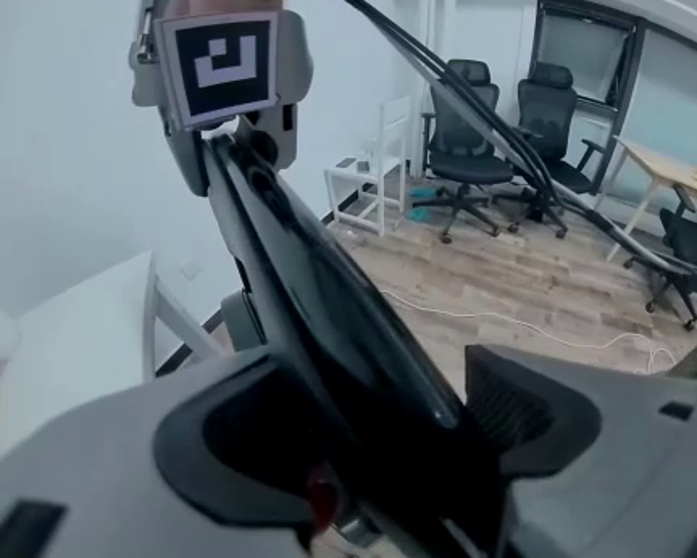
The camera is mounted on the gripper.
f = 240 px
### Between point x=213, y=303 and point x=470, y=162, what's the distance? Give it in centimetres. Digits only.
168

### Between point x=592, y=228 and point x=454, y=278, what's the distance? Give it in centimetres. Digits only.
148

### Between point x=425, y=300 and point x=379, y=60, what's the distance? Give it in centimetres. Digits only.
181

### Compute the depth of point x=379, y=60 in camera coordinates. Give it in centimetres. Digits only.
140

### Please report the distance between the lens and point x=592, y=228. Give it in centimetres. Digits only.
141

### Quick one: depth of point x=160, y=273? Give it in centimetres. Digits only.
89

